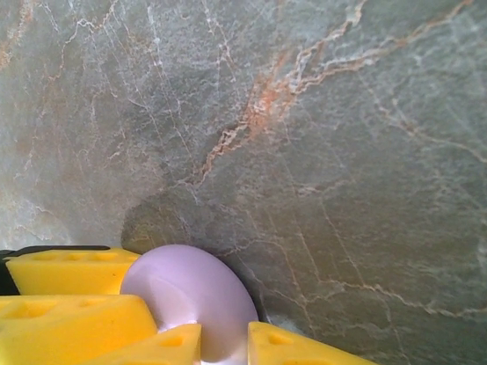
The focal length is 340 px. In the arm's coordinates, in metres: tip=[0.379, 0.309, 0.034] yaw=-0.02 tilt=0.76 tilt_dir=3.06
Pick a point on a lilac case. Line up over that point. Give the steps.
Lilac case: at (187, 281)
Spot straight below the gripper: (227, 337)
Error right in the picture ≈ -0.013 m
Error up in the picture ≈ 0.013 m
Picture right, in the arm's axes = (cos(yaw), sin(yaw)) = (cos(-0.02), sin(-0.02)) = (1.000, -0.020)
Picture up, in the arm's axes = (-sin(yaw), cos(yaw)) = (0.020, 1.000)
Move = error right · picture right + error up · picture up = -0.013 · (1.000, -0.020) + 0.013 · (0.020, 1.000) = (-0.013, 0.013) m
Target = tip + move = (0.379, 0.309) + (-0.013, 0.013) = (0.366, 0.322) m
Distance to move = √((-0.013)² + 0.013²) = 0.018 m
Lined up before moving (within 0.02 m)? 0.018 < 0.02, so yes
